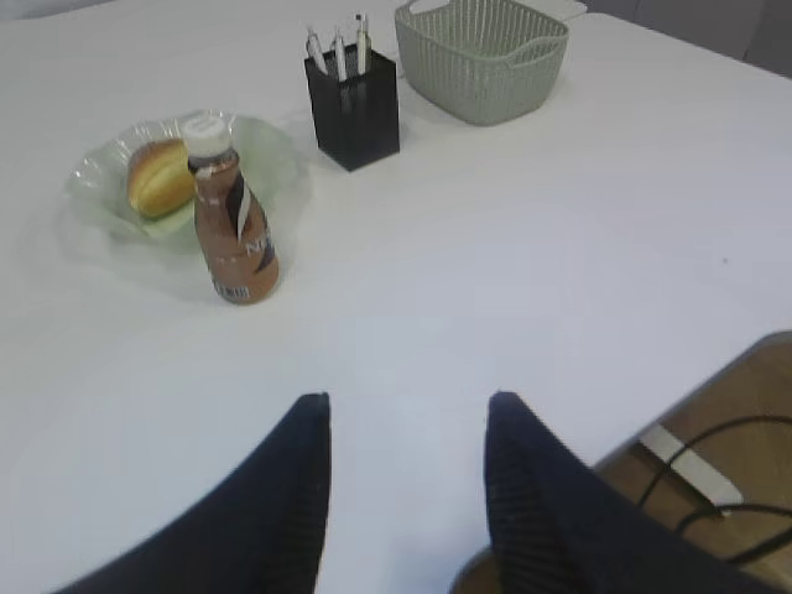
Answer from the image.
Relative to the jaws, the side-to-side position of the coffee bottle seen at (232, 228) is 13.4 cm to the left.
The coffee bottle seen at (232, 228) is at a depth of 47.8 cm.
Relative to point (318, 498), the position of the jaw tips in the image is higher.
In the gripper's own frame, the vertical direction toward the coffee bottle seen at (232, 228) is down.
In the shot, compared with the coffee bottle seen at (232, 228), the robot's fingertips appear lower.
